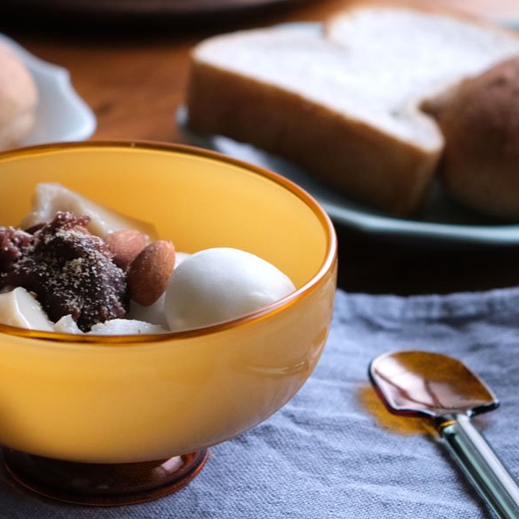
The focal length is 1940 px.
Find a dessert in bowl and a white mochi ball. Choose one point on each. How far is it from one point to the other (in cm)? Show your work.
Dessert in bowl: pixel (111, 375), depth ≈ 46.6 cm
White mochi ball: pixel (221, 287), depth ≈ 48.4 cm
Gap across the image ≈ 3.4 cm
Depth gap = 48.4 - 46.6 = 1.8 cm
Straight-line distance = √(gap across the image² + depth gap²) = √(3.4² + 1.8²) = 3.8 cm
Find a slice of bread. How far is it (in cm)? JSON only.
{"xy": [346, 93], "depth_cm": 69.6}
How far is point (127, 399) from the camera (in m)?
0.470
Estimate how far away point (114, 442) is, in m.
0.479
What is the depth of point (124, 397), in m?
0.469
